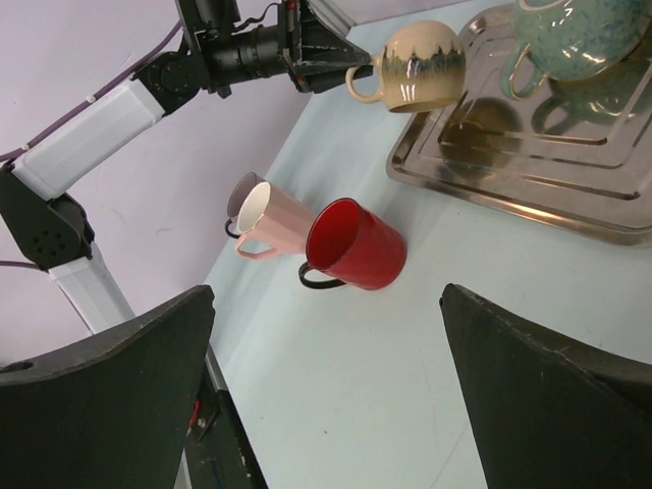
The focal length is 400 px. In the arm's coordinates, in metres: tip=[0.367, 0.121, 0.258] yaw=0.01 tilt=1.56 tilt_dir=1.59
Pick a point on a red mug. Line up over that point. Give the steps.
Red mug: at (351, 247)
Going straight down, the gripper lands at: (570, 417)
Offset right in the picture ~ -0.124 m
Offset up in the picture ~ 0.177 m
Picture right, in the arm's axes = (cos(yaw), sin(yaw)) = (cos(0.01), sin(0.01)) = (1.000, 0.010)
Picture up, in the arm's axes = (-sin(yaw), cos(yaw)) = (-0.010, 1.000)
Move = offset right * picture right + offset up * picture up = -0.124 * (1.000, 0.010) + 0.177 * (-0.010, 1.000) = (-0.126, 0.176) m
Target = tip + move = (0.367, 0.121) + (-0.126, 0.176) = (0.241, 0.297) m
Distance to move = sqrt((-0.126)**2 + 0.176**2) = 0.216 m
Lined up to begin with (within 0.02 m)? 0.216 >= 0.02, so no
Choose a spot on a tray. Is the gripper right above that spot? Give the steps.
Tray: at (560, 158)
Going straight down, the gripper lands at: (570, 417)
Offset right in the picture ~ 0.073 m, ignoring height (the point only appears left of the landing spot because of the viewpoint)
Offset up in the picture ~ 0.216 m
Picture right, in the arm's axes = (cos(yaw), sin(yaw)) = (cos(0.01), sin(0.01)) = (1.000, 0.010)
Picture up, in the arm's axes = (-sin(yaw), cos(yaw)) = (-0.010, 1.000)
Move = offset right * picture right + offset up * picture up = 0.073 * (1.000, 0.010) + 0.216 * (-0.010, 1.000) = (0.071, 0.217) m
Target = tip + move = (0.367, 0.121) + (0.071, 0.217) = (0.438, 0.338) m
Distance to move = sqrt(0.071**2 + 0.217**2) = 0.228 m
Lined up (within 0.02 m)? 0.228 >= 0.02, so no
